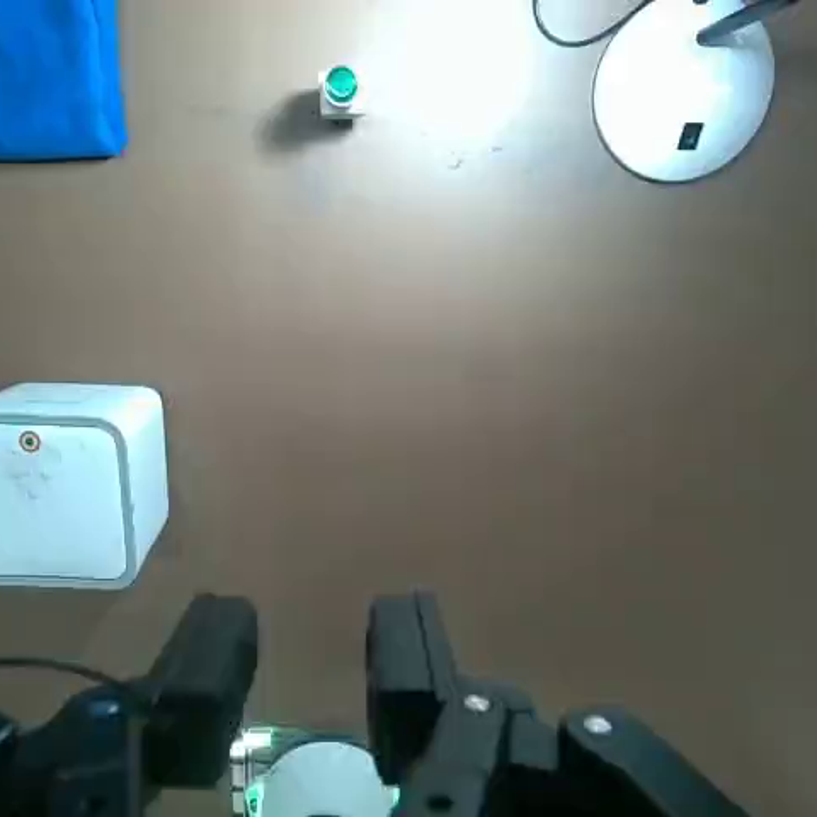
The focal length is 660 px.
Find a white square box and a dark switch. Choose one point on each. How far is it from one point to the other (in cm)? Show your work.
White square box: pixel (55, 484), depth ≈ 51.1 cm
Dark switch: pixel (691, 137), depth ≈ 52.9 cm
Gap across the image ≈ 57.8 cm
Depth gap = 52.9 − 51.1 = 1.8 cm
Distance = √(gap across the image² + depth gap²) = √(57.8² + 1.8²) = 57.8 cm
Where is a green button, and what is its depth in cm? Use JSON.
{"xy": [341, 87], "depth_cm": 46.4}
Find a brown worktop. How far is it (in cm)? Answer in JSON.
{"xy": [487, 426], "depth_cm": 61.6}
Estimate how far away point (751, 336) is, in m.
0.59
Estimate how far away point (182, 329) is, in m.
0.59
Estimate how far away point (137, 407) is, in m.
0.55
